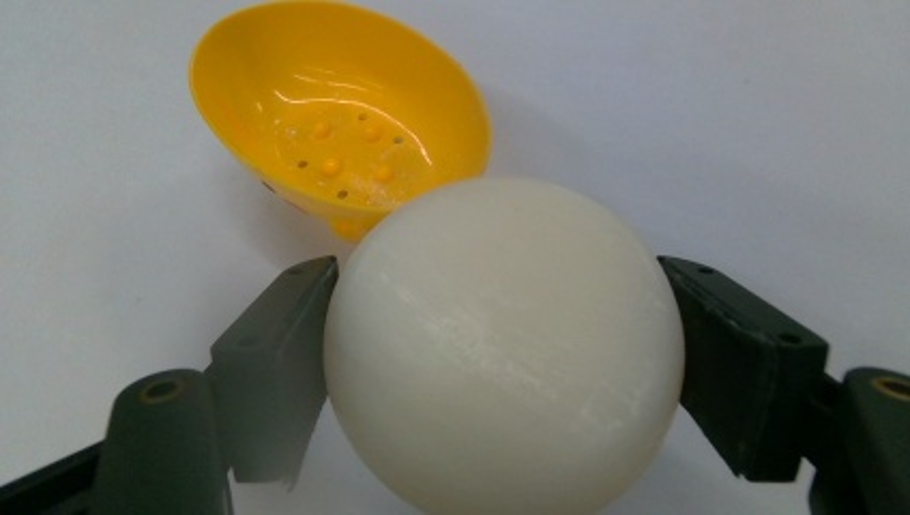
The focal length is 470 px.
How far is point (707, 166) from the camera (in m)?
0.193
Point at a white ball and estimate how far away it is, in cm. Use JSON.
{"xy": [503, 327], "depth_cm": 7.3}
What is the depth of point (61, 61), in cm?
26.8
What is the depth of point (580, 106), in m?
0.215
